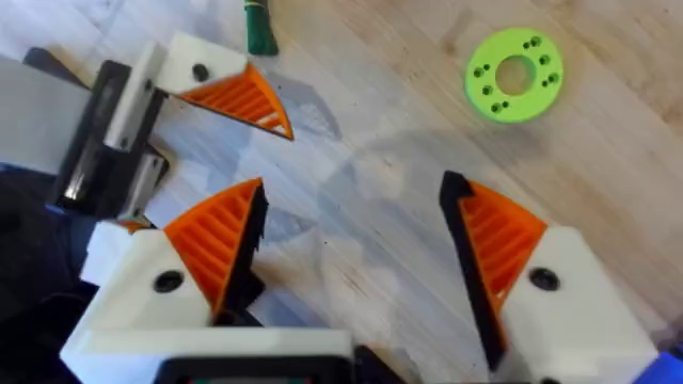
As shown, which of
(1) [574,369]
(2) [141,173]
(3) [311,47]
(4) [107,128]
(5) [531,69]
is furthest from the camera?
(3) [311,47]

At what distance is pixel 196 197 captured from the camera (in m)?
0.447

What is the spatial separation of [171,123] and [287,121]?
239 mm

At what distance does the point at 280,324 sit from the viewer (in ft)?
1.465

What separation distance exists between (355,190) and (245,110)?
189 mm

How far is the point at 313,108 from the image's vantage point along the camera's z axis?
423mm

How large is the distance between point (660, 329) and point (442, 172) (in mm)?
272

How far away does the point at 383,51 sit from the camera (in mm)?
408

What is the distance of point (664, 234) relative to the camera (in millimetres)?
390

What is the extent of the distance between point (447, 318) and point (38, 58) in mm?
543

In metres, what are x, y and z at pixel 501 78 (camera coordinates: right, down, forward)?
(0.155, -0.109, 0.392)

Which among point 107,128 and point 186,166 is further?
point 186,166

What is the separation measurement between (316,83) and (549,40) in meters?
0.232

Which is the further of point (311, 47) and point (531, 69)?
point (311, 47)

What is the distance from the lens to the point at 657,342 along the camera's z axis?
39.9 cm

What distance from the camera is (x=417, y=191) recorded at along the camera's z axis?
16.40 inches

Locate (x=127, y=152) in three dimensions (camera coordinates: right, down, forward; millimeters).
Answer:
(-142, -23, 255)

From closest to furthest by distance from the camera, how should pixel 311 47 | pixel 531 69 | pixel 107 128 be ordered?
pixel 107 128 < pixel 531 69 < pixel 311 47

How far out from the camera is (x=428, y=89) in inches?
16.00

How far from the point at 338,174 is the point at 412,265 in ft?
0.416

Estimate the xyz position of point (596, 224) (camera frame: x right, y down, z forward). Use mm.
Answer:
(255, 39, 397)

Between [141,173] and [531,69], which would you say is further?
[531,69]

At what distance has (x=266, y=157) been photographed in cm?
43.3
